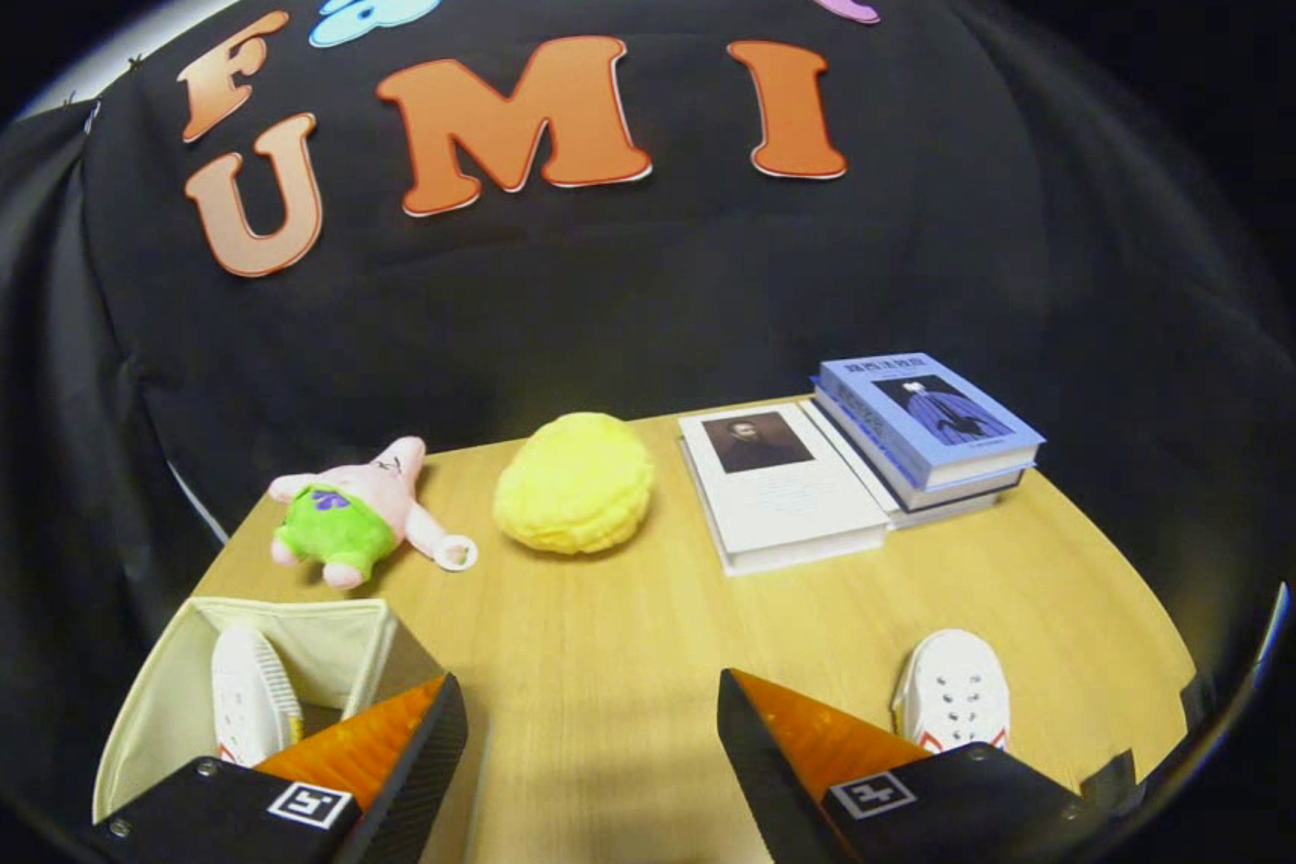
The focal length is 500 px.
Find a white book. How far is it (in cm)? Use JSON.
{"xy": [779, 485], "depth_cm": 46.0}
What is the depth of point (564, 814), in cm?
24.8
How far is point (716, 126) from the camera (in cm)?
50.5
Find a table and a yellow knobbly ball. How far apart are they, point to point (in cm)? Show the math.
Table: pixel (590, 625), depth ≈ 39.3 cm
Yellow knobbly ball: pixel (575, 484), depth ≈ 42.5 cm
Difference across the image ≈ 13.3 cm
Depth difference = 42.5 - 39.3 = 3.2 cm
Total distance = √(difference across the image² + depth difference²) = √(13.3² + 3.2²) = 13.7 cm
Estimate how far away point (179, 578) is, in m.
0.797
